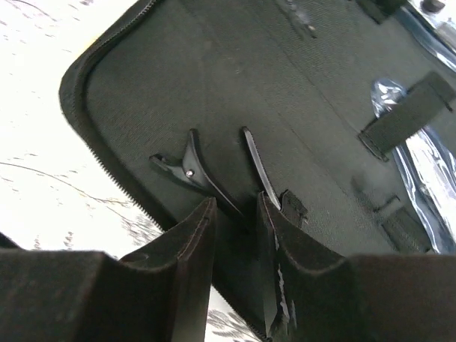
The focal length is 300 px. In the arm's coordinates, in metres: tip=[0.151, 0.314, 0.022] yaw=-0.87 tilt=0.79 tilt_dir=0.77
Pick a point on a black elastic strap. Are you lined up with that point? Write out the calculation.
Black elastic strap: pixel (433, 94)
Spot straight below the gripper: (238, 199)
Offset right in the image ≈ 0.098 m
Offset up in the image ≈ 0.054 m
Image right, in the arm's axes = (cos(yaw), sin(yaw)) = (cos(-0.87), sin(-0.87)) = (0.645, -0.764)
Image up, in the arm's axes = (-sin(yaw), cos(yaw)) = (0.764, 0.645)
Move = offset right × image right + offset up × image up = 0.098 × (0.645, -0.764) + 0.054 × (0.764, 0.645) = (0.104, -0.040) m
New position = tip + move = (0.151, 0.314) + (0.104, -0.040) = (0.255, 0.274) m
Distance to move = √(0.104² + (-0.040)²) = 0.111 m
Lined up (within 0.02 m)? 0.111 ≥ 0.02, so no
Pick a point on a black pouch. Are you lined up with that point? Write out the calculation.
Black pouch: pixel (210, 57)
Spot straight below the gripper: (238, 199)
Offset right in the image ≈ -0.014 m
Offset up in the image ≈ 0.075 m
Image right, in the arm's axes = (cos(yaw), sin(yaw)) = (cos(-0.87), sin(-0.87)) = (0.645, -0.764)
Image up, in the arm's axes = (-sin(yaw), cos(yaw)) = (0.764, 0.645)
Move = offset right × image right + offset up × image up = -0.014 × (0.645, -0.764) + 0.075 × (0.764, 0.645) = (0.048, 0.059) m
New position = tip + move = (0.151, 0.314) + (0.048, 0.059) = (0.199, 0.373) m
Distance to move = √(0.048² + 0.059²) = 0.076 m
Lined up (within 0.02 m)? 0.076 ≥ 0.02, so no
